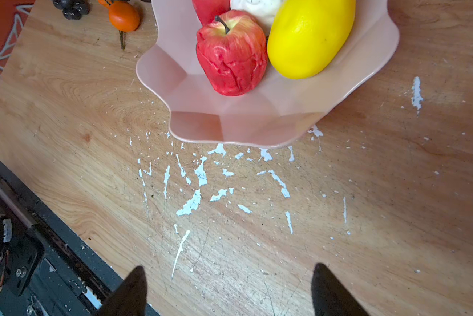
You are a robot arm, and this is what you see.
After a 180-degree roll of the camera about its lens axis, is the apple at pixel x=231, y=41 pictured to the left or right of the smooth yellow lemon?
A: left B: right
B: right
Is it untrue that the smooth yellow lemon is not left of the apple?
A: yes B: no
B: no
